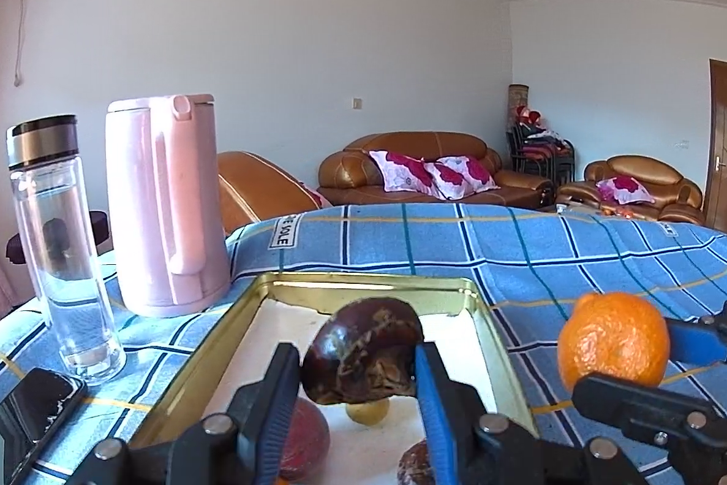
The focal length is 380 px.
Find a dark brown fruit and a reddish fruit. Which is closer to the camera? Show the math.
Dark brown fruit: pixel (361, 354), depth ≈ 11.0 cm
Reddish fruit: pixel (305, 437), depth ≈ 16.3 cm
Compare the depths: 11.0 < 16.3
Answer: dark brown fruit
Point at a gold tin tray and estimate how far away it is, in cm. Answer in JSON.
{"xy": [210, 348], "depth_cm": 23.3}
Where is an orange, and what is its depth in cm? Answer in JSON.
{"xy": [612, 338], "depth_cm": 10.9}
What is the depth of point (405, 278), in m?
0.327
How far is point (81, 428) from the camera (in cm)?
19.4
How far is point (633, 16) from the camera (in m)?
2.635
